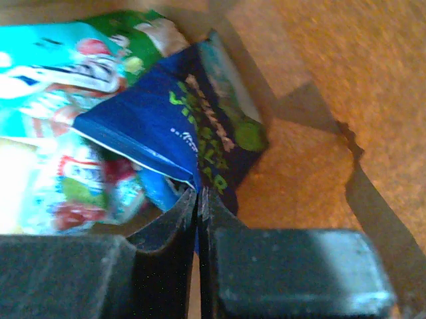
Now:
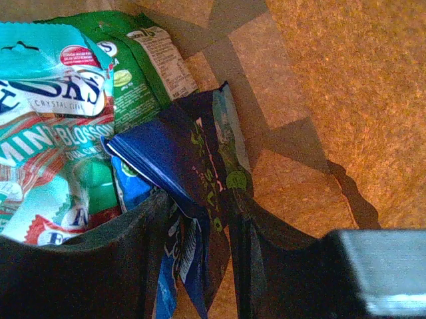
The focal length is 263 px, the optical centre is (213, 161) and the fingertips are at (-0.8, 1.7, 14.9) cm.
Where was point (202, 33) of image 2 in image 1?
[203, 16]
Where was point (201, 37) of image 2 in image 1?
[202, 20]
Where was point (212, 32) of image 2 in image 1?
[211, 13]
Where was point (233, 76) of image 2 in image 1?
[232, 46]
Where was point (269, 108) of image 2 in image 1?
[273, 78]
